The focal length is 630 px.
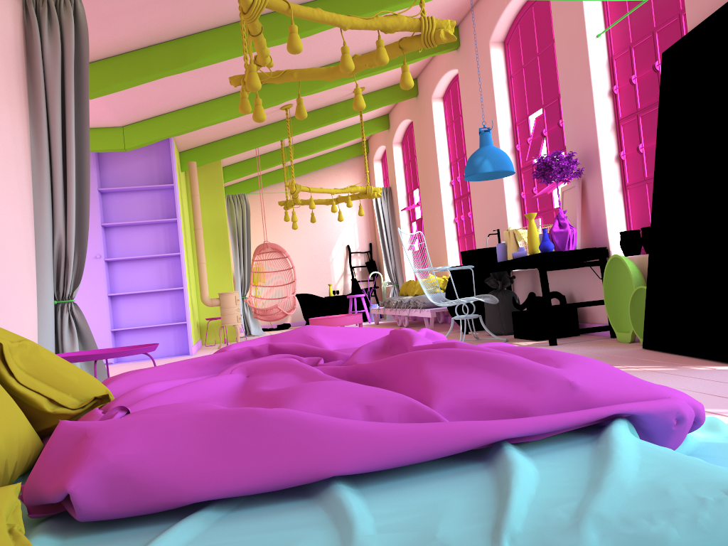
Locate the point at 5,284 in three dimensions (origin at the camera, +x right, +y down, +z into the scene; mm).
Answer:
(-1889, 23, 3320)

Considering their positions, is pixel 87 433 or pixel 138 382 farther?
pixel 138 382

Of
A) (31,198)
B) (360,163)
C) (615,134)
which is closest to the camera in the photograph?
(31,198)

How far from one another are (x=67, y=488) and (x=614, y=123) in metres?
5.68

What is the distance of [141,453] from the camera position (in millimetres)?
1192

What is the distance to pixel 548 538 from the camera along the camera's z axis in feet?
3.50

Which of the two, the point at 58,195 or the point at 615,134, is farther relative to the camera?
the point at 615,134

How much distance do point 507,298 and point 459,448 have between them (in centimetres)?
577

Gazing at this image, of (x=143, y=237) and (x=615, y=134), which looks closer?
(x=615, y=134)

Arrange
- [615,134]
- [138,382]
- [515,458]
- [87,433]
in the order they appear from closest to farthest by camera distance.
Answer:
[87,433] < [515,458] < [138,382] < [615,134]

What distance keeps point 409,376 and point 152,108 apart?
6.81m

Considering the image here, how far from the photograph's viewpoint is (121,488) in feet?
3.83

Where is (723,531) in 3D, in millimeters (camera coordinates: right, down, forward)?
(629, 439, 1103)

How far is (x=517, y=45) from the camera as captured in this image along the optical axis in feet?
24.5

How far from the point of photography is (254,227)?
14159mm

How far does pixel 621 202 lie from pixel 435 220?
480cm

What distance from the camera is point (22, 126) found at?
3.86 metres

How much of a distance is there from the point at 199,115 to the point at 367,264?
7.07 m

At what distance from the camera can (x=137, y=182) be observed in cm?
871

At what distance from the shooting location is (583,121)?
5875 mm

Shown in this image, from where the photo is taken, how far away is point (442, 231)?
1006 cm

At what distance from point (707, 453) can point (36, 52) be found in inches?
168

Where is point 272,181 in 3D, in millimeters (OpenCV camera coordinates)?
(-2044, -2207, 14105)
